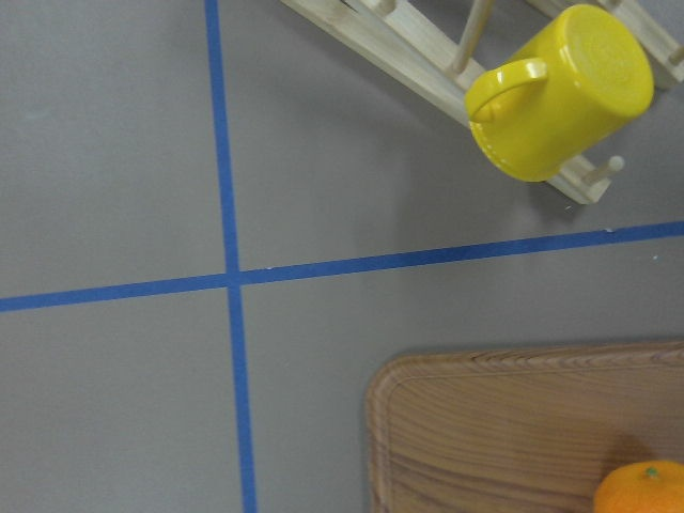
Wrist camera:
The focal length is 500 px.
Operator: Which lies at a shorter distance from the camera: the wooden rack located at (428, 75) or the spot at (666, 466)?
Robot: The spot at (666, 466) is the nearer one.
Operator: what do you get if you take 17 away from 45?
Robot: 28
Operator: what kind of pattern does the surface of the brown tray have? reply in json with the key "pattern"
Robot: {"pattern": "wood grain"}
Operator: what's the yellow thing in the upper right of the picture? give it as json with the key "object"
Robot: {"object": "mug"}
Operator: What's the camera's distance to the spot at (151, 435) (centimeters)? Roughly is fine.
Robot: It's about 35 centimeters away.
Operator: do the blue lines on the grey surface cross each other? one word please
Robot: yes
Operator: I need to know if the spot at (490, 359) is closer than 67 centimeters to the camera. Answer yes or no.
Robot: Yes
